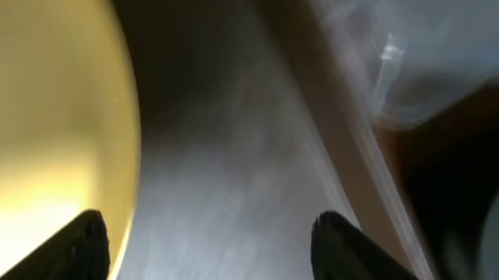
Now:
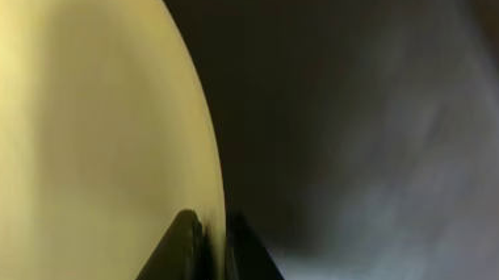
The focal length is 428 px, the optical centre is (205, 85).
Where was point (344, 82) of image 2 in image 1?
[172, 76]
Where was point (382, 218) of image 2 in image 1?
[207, 174]
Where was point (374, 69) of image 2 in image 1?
[193, 65]
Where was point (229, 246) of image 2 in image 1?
on the gripper
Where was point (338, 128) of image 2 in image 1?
[169, 111]
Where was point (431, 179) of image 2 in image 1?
[238, 142]
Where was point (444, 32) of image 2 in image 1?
[240, 35]
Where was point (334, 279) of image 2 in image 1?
[175, 224]
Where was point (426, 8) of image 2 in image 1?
[226, 18]
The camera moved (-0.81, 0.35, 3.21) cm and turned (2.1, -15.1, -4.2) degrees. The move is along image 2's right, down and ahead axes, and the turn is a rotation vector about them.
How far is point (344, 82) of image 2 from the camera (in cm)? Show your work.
In image 1: (172, 76)
Lens distortion: small
With the camera's turn undone = (172, 76) rotated by (-2.1, 15.1, 4.2) degrees = (286, 94)
Parallax in x = 286 - 344 = -58 px
Pixels from centre = 286 - 205 = 81 px
Depth = (focal length * move right - pixels from centre * move ahead) / parallax = (428 * (-0.81) - 81 * 3.21) / (-58) = (-346.68 - 260.01) / (-58) = -606.69 / (-58) = 10.5 cm
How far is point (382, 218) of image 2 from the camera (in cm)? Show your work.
In image 1: (207, 174)
Lens distortion: small
With the camera's turn undone = (207, 174) rotated by (-2.1, 15.1, 4.2) degrees = (315, 198)
Parallax in x = 315 - 382 = -67 px
Pixels from centre = 315 - 205 = 110 px
Depth = (focal length * move right - pixels from centre * move ahead) / parallax = (428 * (-0.81) - 110 * 3.21) / (-67) = (-346.68 - 353.1) / (-67) = -699.78 / (-67) = 10.4 cm
